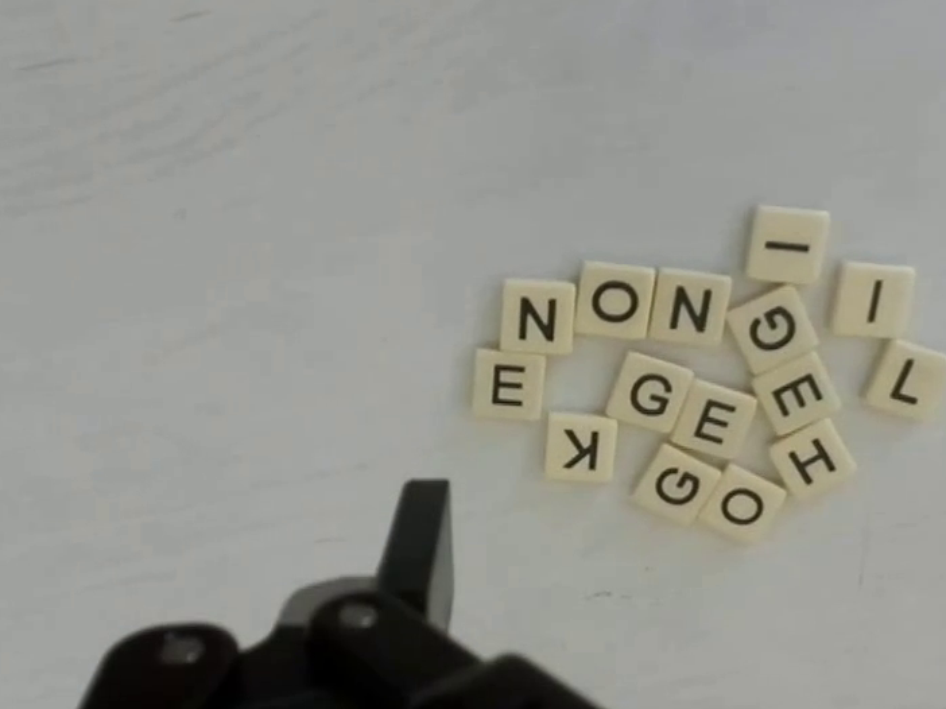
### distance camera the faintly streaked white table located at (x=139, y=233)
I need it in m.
0.253 m.

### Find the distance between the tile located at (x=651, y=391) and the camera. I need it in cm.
26.2 cm.

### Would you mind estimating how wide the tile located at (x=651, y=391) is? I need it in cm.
1.9 cm.

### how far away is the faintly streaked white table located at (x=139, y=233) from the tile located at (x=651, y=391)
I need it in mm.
138 mm.

